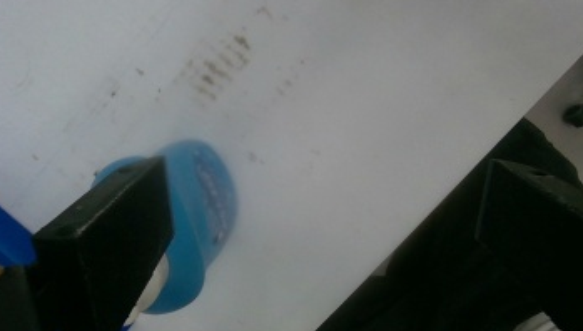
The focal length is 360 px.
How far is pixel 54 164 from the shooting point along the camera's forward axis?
0.331 meters

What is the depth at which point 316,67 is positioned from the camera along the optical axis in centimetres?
33.2

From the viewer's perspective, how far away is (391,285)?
0.491 meters

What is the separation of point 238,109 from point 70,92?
5.96 inches

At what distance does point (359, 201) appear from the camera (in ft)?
1.148

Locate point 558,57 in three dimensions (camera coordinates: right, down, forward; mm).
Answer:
(251, -101, 339)

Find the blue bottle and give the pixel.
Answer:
(194, 219)

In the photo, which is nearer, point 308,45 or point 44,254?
point 44,254

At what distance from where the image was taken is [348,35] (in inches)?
12.96

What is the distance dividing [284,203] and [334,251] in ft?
0.227

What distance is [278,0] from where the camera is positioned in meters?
0.323

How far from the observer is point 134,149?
0.333 metres

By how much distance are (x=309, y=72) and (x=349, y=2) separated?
0.072 meters

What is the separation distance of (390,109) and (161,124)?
21.2 cm

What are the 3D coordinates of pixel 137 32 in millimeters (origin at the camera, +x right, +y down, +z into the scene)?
(-137, -119, 320)

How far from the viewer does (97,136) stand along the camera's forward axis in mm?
330

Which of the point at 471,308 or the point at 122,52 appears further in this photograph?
the point at 471,308

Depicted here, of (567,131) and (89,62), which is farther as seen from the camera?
(567,131)
